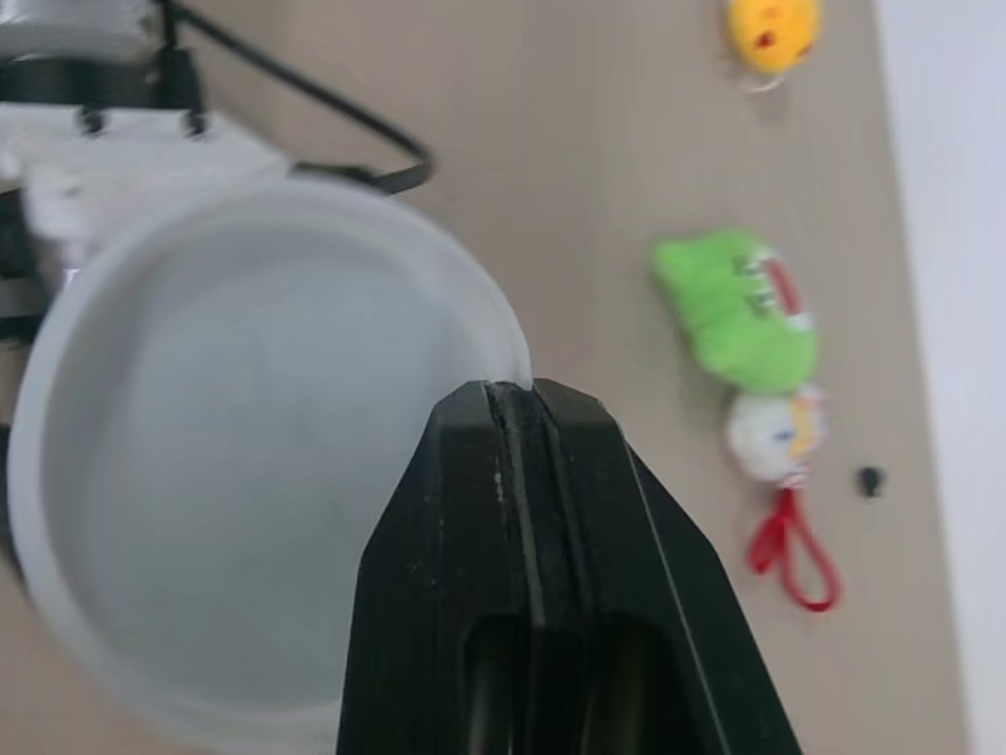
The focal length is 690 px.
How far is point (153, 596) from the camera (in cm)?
8.7
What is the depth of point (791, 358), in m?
0.367
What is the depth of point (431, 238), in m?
0.103
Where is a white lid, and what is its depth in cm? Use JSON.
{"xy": [236, 377], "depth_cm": 9.7}
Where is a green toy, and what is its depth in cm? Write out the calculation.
Location: (741, 313)
Edges: (704, 236), (781, 392)
Span in the image = sqrt((781 - 704)^2 + (392 - 236)^2) = 174 px
True span ≈ 9.6 cm
Depth = focal length * true span / span in the image = 690 * 9.6 / 174 = 38.1 cm
